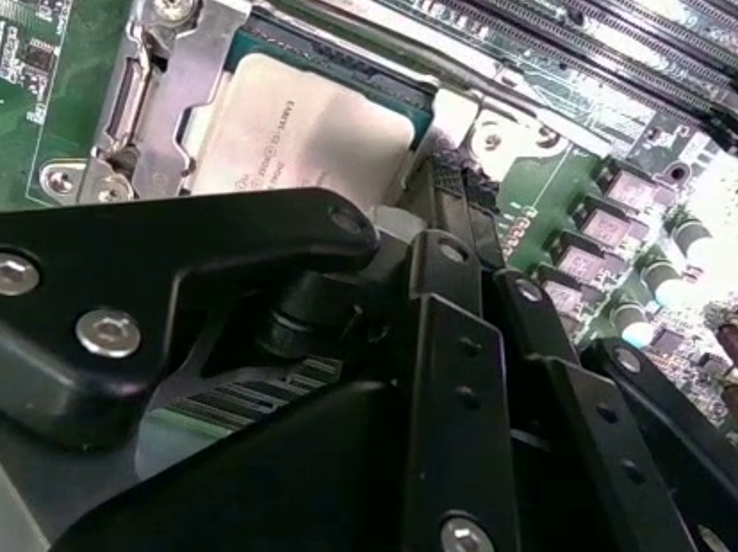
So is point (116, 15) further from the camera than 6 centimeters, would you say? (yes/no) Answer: yes
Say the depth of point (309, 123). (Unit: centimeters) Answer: 14.4 centimeters
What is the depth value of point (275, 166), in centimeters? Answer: 15.0 centimeters
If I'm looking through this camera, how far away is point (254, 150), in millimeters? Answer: 148 millimeters
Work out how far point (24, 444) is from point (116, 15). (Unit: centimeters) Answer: 10.0 centimeters
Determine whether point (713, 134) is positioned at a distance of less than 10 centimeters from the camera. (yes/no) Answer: no
